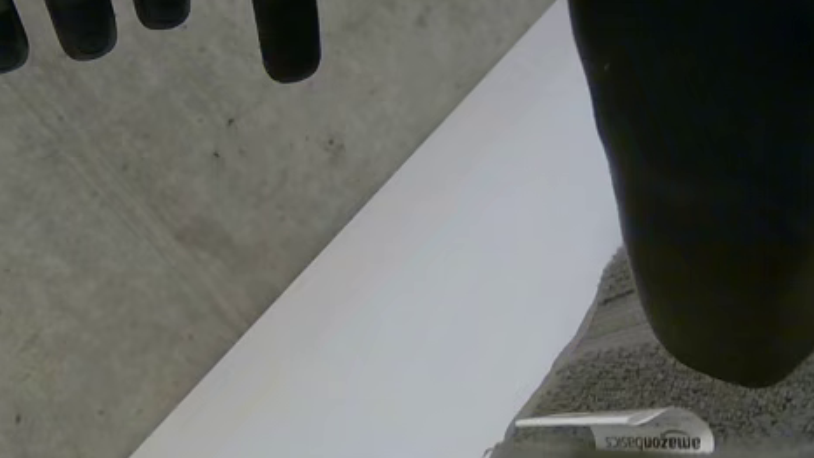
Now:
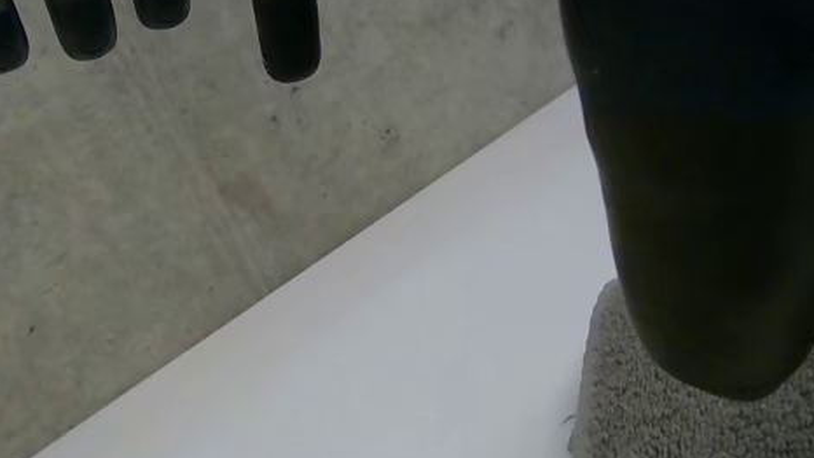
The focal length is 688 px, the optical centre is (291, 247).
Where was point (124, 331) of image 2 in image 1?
[112, 398]
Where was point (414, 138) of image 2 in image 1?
[359, 143]
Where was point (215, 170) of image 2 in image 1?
[169, 218]
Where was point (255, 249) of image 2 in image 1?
[225, 287]
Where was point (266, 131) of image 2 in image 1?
[211, 169]
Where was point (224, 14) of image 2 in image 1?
[144, 63]
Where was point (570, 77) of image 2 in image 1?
[497, 50]
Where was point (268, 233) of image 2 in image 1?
[234, 268]
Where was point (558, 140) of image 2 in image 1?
[497, 117]
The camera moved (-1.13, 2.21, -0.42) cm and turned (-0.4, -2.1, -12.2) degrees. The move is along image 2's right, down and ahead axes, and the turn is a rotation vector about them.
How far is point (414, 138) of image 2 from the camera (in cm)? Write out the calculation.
Same point in image 1: (359, 143)
Lens distortion: small
Without the rotation = (359, 143) rotated by (0.4, 2.1, 12.2) degrees = (406, 157)
Shift in y = 157 - 138 = 19 px
Pixels from centre = 157 - 247 = -90 px
Depth = (focal length * move down - pixels from centre * move ahead) / shift = (688 * 2.21 - (-90) * (-0.42)) / 19 = (1520.48 - 37.8) / 19 = 1482.68 / 19 = 78.0 cm
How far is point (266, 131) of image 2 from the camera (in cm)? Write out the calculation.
Same point in image 1: (211, 169)
Lens distortion: small
Without the rotation = (211, 169) rotated by (0.4, 2.1, 12.2) degrees = (255, 152)
Shift in y = 152 - 131 = 21 px
Pixels from centre = 152 - 247 = -95 px
Depth = (focal length * move down - pixels from centre * move ahead) / shift = (688 * 2.21 - (-95) * (-0.42)) / 21 = (1520.48 - 39.9) / 21 = 1480.58 / 21 = 70.5 cm
